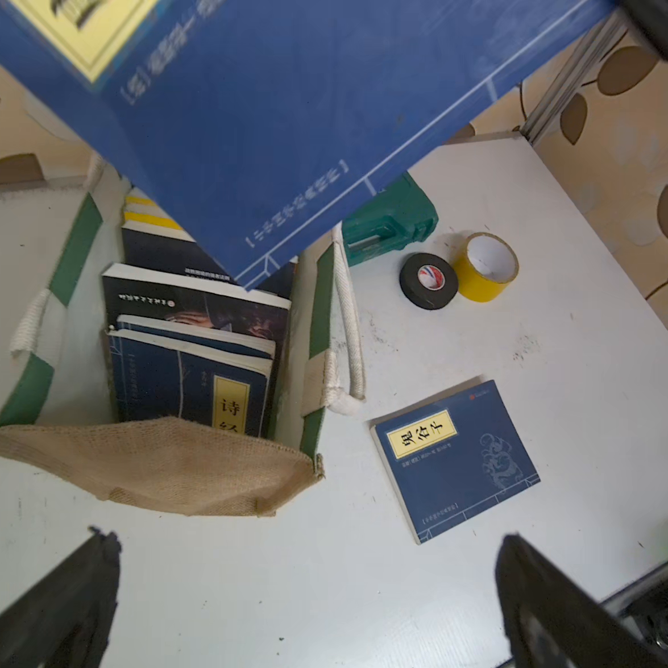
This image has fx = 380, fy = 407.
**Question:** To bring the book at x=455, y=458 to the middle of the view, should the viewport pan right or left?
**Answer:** right

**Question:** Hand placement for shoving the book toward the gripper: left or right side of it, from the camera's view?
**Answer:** right

